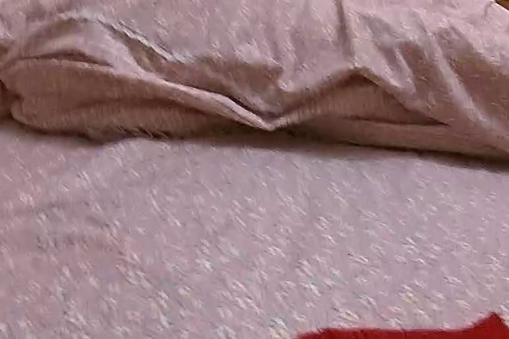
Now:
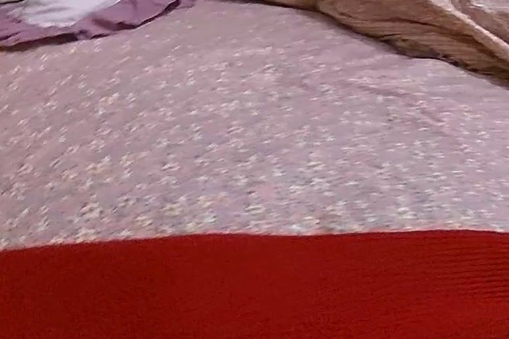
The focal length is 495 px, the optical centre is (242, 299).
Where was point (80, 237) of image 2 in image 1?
out of view
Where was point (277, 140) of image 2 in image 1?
out of view
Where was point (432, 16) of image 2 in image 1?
[117, 89]
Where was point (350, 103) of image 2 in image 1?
out of view
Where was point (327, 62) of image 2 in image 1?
out of view
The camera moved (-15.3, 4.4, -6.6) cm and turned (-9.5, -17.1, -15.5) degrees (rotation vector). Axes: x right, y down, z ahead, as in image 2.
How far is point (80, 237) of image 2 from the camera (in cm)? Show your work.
In image 1: out of view, so can't triangulate
Depth by eye ≈ 26.5 cm
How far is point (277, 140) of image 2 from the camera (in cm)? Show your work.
In image 1: out of view, so can't triangulate
Depth by eye ≈ 35.3 cm
